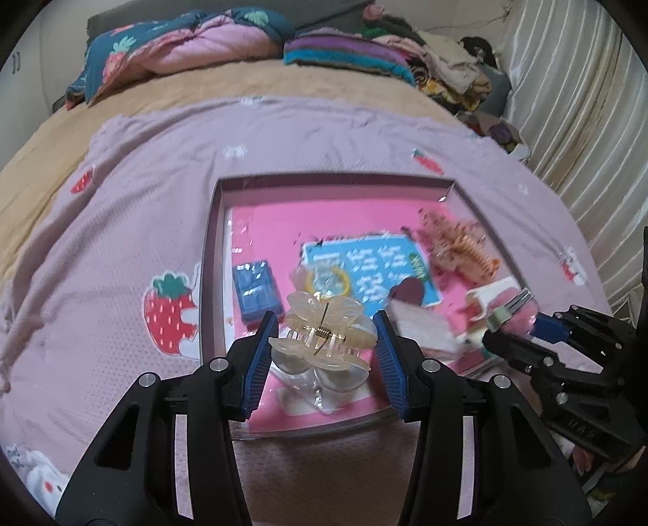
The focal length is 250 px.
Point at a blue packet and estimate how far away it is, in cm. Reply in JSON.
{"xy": [257, 291], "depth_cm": 17.2}
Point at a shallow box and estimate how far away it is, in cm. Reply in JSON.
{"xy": [211, 259], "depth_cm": 18.2}
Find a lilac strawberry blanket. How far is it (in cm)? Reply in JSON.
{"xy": [122, 243], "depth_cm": 19.1}
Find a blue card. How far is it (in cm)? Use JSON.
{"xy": [377, 271], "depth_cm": 22.6}
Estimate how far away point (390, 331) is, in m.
0.10
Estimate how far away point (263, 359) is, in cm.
9.0
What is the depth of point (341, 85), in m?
0.64
